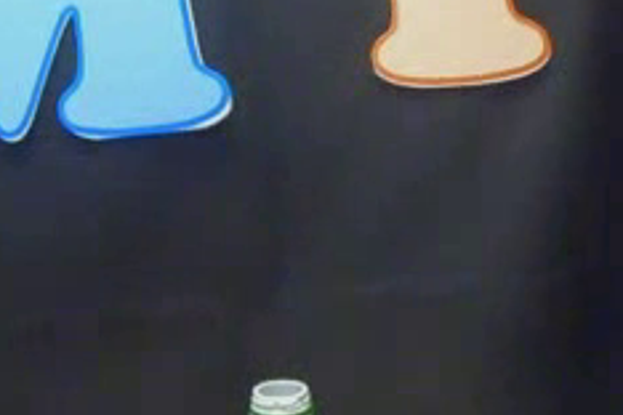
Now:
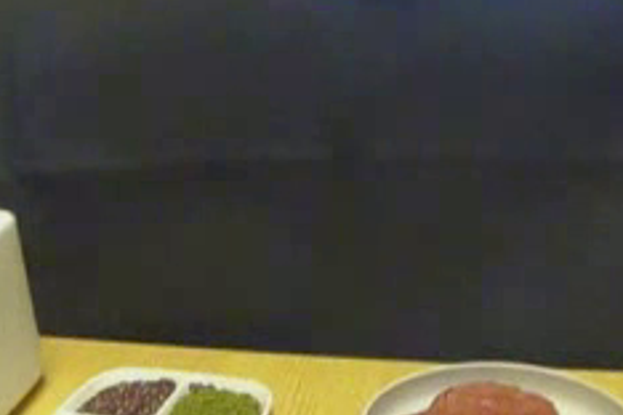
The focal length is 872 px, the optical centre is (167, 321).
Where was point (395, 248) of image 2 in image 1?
out of view
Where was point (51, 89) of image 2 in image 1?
out of view
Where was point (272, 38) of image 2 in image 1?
out of view
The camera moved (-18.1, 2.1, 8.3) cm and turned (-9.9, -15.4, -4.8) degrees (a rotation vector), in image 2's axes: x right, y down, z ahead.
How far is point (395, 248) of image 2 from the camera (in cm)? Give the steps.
In image 1: out of view, so can't triangulate
Depth by eye ~ 72.9 cm
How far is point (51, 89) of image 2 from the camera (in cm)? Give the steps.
In image 1: out of view, so can't triangulate
Depth by eye ~ 76.0 cm
